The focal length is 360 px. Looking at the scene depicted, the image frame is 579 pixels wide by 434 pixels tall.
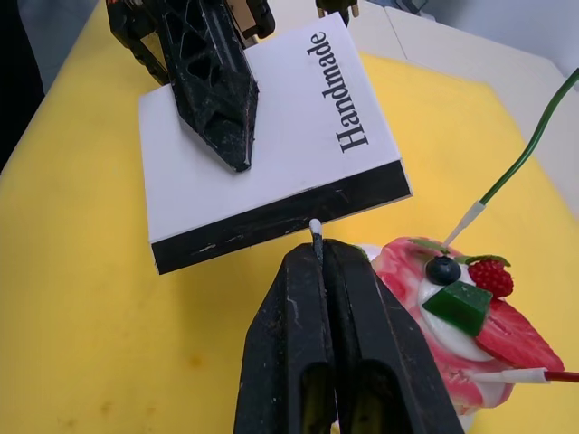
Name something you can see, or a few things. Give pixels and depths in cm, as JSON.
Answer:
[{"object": "match", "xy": [316, 236], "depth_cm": 10.1}]

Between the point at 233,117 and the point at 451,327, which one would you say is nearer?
the point at 233,117

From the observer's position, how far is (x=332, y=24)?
125mm

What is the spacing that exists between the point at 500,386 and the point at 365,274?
12.1 centimetres

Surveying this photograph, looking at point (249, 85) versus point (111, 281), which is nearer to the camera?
point (249, 85)

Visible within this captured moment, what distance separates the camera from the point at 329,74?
0.389 ft

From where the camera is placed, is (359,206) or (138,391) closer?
(359,206)

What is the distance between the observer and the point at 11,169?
18.9cm

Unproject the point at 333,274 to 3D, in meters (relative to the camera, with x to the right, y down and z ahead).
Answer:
(0.010, 0.014, 0.080)

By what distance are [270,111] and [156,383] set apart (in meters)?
0.13

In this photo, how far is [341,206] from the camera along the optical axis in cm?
10.7

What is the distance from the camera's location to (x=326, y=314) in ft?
0.22

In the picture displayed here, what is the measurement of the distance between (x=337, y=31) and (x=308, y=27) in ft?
0.04

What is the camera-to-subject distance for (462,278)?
0.16 meters

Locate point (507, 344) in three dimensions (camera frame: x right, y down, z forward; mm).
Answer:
(92, 55, 146)

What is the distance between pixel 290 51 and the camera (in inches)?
4.86

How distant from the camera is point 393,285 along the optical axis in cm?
16.9

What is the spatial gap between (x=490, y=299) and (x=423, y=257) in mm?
35
